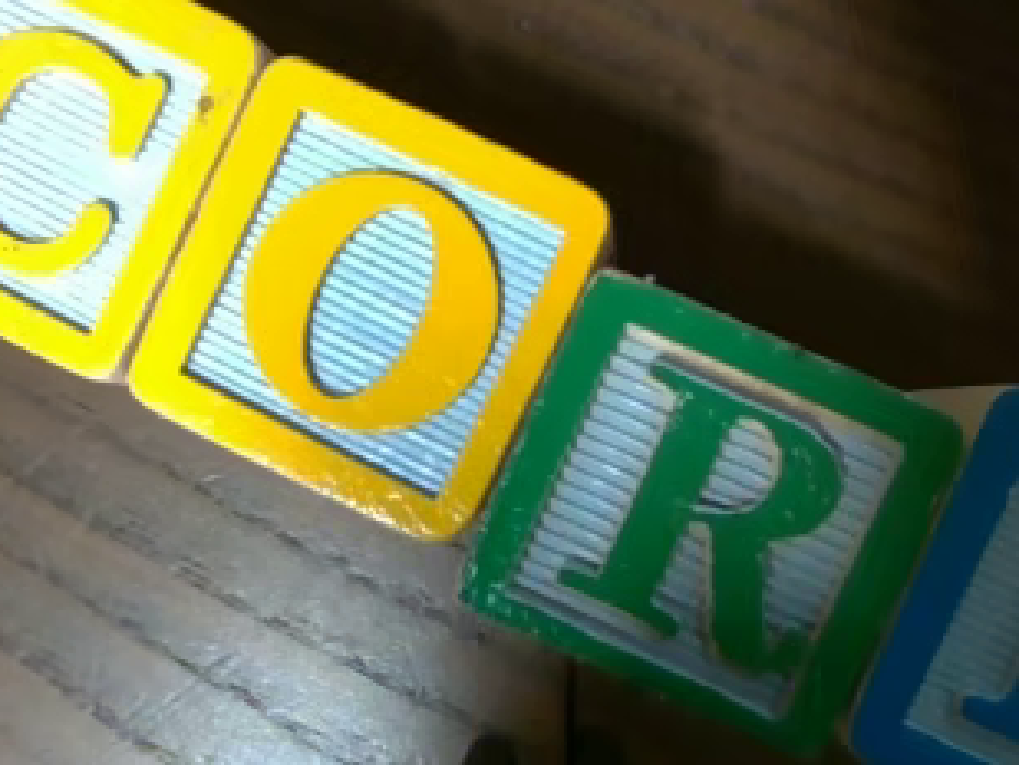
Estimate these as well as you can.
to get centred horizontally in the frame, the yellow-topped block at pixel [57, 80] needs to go right.
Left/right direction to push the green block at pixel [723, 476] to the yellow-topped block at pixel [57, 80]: left.
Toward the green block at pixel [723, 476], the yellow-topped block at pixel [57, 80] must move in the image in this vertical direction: down.
